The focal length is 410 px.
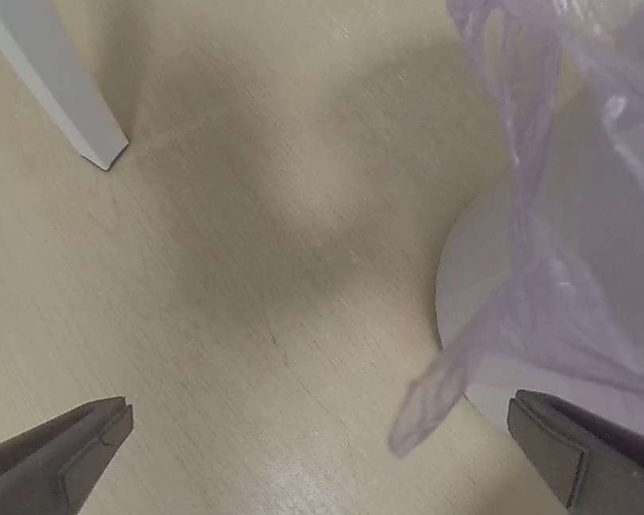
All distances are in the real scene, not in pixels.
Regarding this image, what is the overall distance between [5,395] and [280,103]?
262 millimetres

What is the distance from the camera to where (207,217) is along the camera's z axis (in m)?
0.249

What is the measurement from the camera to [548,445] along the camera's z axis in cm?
7.4

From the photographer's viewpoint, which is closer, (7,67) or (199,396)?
(199,396)

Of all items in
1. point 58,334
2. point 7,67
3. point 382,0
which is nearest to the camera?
point 58,334

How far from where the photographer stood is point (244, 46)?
0.929ft

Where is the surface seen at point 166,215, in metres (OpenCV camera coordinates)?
(-0.097, -0.025, 0.245)

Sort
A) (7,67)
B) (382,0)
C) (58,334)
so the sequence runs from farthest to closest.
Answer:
(382,0)
(7,67)
(58,334)

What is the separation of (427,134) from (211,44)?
0.585ft

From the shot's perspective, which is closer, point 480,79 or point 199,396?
point 199,396

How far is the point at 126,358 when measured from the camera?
223mm

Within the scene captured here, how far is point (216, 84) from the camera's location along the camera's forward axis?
0.893ft

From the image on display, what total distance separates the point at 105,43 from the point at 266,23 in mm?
130

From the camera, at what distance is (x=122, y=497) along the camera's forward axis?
0.204 metres

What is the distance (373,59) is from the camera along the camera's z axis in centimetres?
29.8

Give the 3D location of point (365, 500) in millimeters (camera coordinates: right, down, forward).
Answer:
(25, 142, 224)

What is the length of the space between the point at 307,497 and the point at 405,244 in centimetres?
16.4

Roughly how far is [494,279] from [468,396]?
0.088 m

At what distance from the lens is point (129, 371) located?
0.222 meters

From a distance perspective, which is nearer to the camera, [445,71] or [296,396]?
[296,396]

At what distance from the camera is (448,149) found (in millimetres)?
288

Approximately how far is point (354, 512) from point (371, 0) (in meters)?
0.384

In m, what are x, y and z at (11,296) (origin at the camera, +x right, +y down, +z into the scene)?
(-0.192, 0.030, 0.218)
